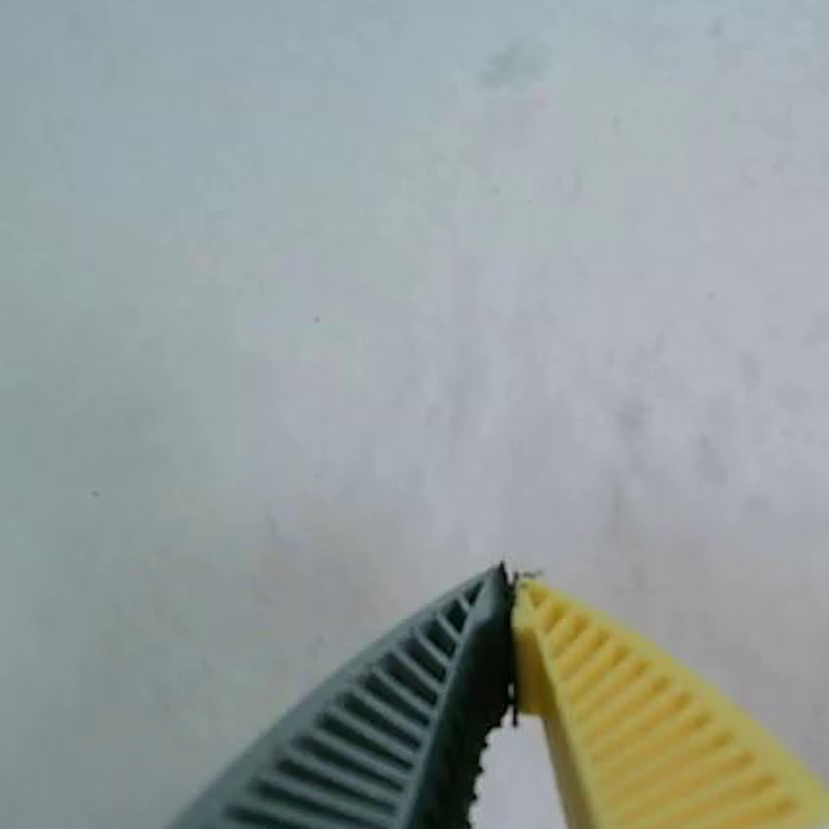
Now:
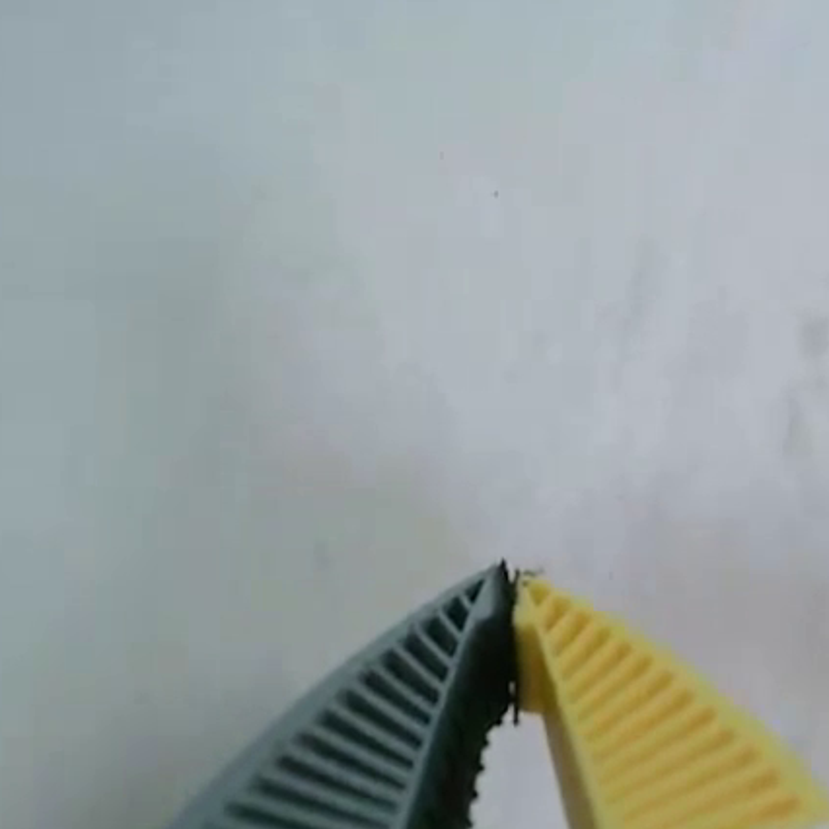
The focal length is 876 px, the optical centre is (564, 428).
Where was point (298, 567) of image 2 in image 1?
[149, 722]
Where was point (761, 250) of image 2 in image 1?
[578, 354]
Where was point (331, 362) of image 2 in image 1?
[173, 511]
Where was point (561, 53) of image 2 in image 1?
[380, 193]
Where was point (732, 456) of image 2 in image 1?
[568, 551]
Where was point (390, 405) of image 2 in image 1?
[234, 546]
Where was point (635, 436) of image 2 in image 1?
[475, 545]
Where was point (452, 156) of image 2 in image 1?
[282, 298]
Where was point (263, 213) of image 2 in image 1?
[98, 372]
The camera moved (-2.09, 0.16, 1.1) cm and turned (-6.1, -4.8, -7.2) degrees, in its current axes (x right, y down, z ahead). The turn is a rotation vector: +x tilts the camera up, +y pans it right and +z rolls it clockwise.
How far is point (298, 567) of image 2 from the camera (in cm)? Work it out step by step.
Same point in image 1: (149, 722)
Lens distortion: small
With the camera's turn undone = (149, 722) rotated by (6.1, 4.8, 7.2) degrees = (219, 567)
Shift in x = 219 − 298 = -79 px
Pixels from centre = 219 − 564 = -345 px
Depth = (focal length × move right − pixels from centre × move ahead) ÷ shift = (876 × (-2.09) − (-345) × 1.1) ÷ (-79) = (-1830.84 − (-379.5)) ÷ (-79) = -1451.34 ÷ (-79) = 18.4 cm
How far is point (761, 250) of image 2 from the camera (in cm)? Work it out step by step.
Same point in image 1: (578, 354)
Lens distortion: small
With the camera's turn undone = (578, 354) rotated by (6.1, 4.8, 7.2) degrees = (668, 265)
Shift in x = 668 − 761 = -93 px
Pixels from centre = 668 − 564 = 104 px
Depth = (focal length × move right − pixels from centre × move ahead) ÷ shift = (876 × (-2.09) − 104 × 1.1) ÷ (-93) = (-1830.84 − 114.4) ÷ (-93) = -1945.24 ÷ (-93) = 20.9 cm
